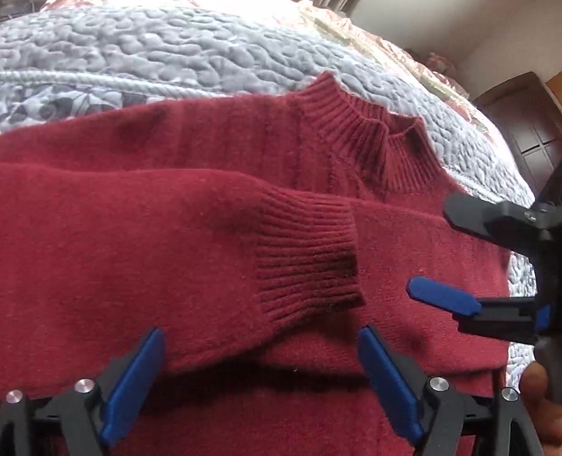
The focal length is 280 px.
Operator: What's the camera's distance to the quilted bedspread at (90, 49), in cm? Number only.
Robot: 16
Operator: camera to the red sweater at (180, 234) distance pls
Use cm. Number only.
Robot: 14
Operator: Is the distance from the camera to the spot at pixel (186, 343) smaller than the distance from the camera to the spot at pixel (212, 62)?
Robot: yes
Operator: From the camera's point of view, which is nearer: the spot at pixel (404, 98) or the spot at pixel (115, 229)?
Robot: spot at pixel (115, 229)
